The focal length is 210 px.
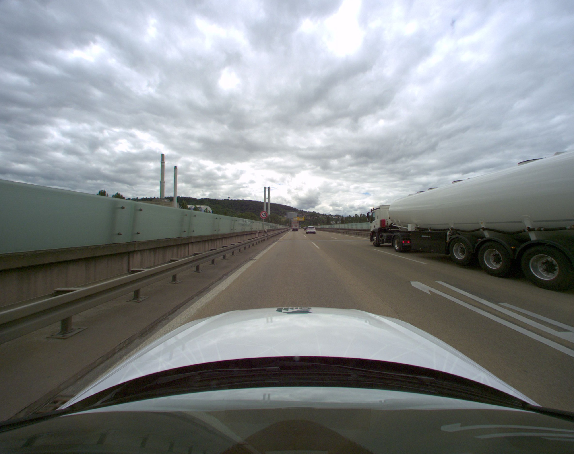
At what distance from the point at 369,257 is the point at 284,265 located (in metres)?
4.63

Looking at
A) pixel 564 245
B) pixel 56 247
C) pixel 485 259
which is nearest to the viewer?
pixel 56 247

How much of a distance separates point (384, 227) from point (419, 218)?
3.87 m

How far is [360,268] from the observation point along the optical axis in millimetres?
7868

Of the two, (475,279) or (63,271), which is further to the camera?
(475,279)

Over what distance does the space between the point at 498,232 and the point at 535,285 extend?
1794 mm

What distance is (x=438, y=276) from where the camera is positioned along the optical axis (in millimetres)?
6463

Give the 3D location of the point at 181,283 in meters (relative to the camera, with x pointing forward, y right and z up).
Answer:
(5.61, -2.85, -1.48)

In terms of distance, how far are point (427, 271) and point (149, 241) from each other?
8.67 metres

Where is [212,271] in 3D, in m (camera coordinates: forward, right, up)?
(7.12, -2.61, -1.49)

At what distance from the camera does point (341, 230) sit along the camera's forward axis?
1758 inches

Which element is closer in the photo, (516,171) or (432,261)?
(516,171)

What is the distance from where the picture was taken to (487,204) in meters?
6.72

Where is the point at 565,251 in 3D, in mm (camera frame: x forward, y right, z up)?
(4711, 6017, -556)

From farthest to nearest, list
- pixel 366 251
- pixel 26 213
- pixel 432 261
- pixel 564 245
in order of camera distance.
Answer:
1. pixel 366 251
2. pixel 432 261
3. pixel 564 245
4. pixel 26 213

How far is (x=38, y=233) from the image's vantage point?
3.43m

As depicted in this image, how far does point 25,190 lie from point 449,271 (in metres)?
10.4

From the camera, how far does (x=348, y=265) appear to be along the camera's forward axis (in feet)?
27.6

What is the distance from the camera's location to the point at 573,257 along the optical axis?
4614 millimetres

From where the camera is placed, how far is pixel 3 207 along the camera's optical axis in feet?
9.92

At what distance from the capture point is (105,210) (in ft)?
15.2

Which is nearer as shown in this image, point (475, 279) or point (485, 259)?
point (475, 279)

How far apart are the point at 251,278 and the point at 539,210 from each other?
773 cm
